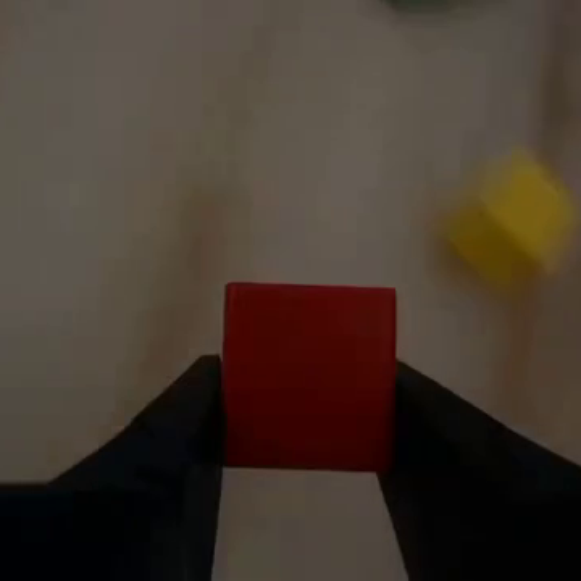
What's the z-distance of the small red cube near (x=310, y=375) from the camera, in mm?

Roughly 86 mm.

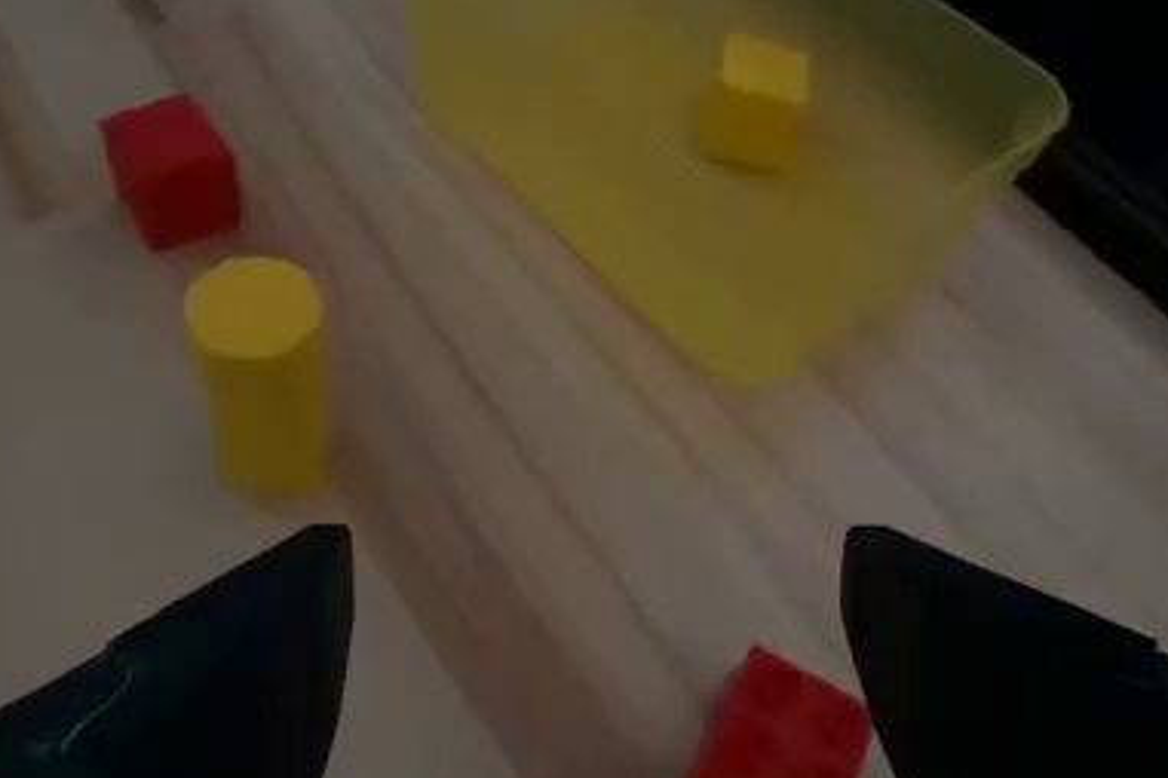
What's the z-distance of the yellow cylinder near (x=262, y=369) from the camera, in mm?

Roughly 217 mm.

